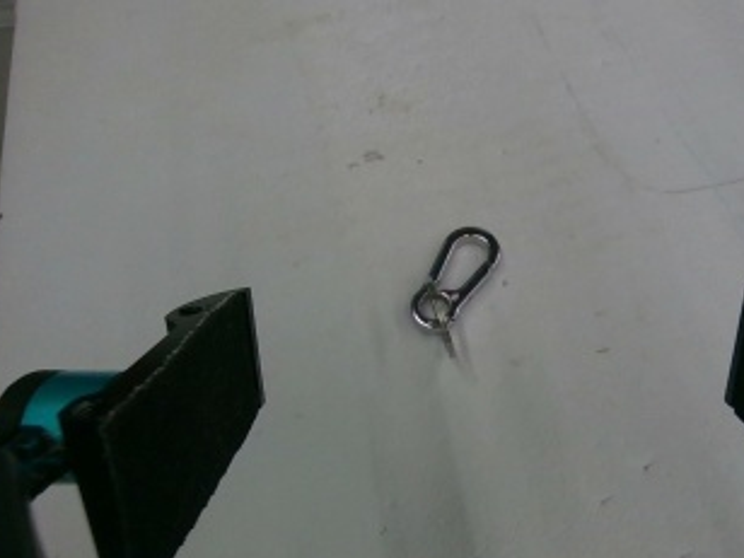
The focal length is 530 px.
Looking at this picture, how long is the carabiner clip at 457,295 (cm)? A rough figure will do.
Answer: 5cm.
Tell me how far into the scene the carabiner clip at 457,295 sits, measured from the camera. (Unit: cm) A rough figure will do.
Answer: 20cm.
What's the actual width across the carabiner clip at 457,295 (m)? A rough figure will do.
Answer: 0.02m.
